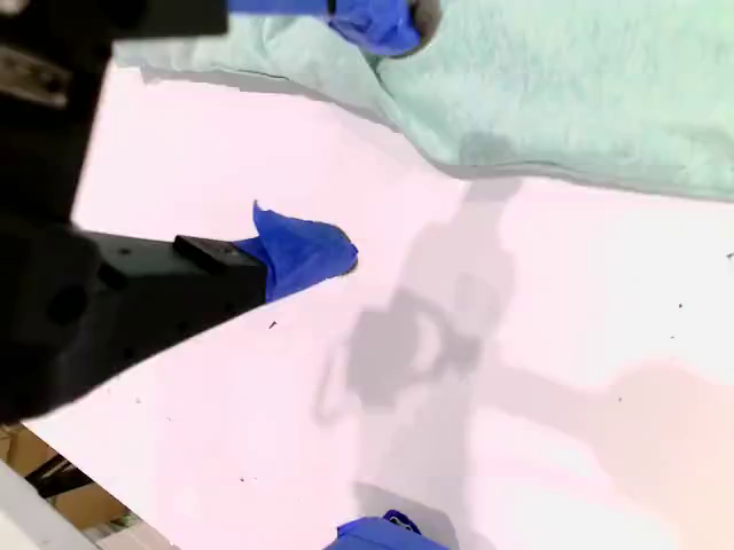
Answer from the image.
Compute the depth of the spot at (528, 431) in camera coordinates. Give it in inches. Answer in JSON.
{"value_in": 6.0}
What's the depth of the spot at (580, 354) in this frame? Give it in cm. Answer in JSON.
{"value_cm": 14.3}
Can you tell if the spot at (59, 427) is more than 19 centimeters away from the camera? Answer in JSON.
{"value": true}
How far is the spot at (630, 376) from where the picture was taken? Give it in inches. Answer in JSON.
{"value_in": 5.4}
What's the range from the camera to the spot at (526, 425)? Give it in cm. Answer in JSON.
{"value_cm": 15.2}
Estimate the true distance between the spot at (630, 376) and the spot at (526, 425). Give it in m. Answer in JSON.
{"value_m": 0.036}
